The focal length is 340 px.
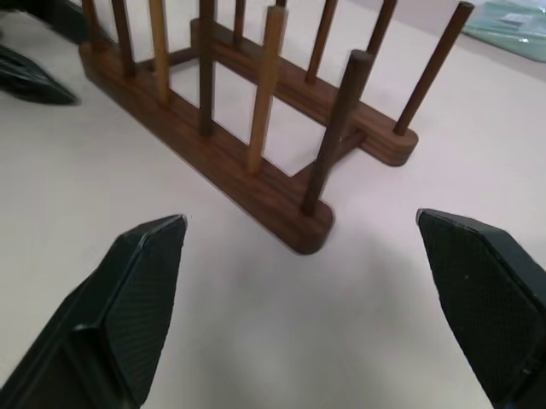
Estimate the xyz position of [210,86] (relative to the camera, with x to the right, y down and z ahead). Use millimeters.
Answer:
(-29, -59, 167)

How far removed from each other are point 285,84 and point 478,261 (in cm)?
20.9

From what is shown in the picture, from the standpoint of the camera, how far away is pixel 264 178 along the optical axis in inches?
6.93

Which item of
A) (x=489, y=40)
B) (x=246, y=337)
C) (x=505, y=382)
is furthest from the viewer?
(x=489, y=40)

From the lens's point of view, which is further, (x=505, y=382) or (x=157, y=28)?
(x=157, y=28)

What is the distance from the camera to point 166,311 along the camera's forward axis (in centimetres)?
8.4

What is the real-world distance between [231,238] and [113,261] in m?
0.10

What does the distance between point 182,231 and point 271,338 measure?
62 millimetres

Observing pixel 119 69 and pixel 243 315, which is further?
pixel 119 69

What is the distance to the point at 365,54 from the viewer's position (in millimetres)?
109

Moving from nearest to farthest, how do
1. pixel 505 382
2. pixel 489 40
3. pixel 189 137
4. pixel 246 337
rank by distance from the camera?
1. pixel 505 382
2. pixel 246 337
3. pixel 189 137
4. pixel 489 40

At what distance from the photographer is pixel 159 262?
3.16 inches

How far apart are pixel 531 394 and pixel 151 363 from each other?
0.247 feet

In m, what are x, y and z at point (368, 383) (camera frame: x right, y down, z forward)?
(0.037, 0.067, 0.124)

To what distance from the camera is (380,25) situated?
0.628 ft

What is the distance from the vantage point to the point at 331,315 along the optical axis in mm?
144

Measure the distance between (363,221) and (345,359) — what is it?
77 millimetres

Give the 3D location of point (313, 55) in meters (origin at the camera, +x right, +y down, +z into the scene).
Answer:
(0.032, -0.105, 0.238)

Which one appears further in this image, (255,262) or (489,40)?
(489,40)

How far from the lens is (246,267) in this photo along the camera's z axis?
15.8 centimetres

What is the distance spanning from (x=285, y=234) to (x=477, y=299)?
10.1 centimetres

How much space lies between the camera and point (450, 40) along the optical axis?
17.7 cm

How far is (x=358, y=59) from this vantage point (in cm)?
10.7
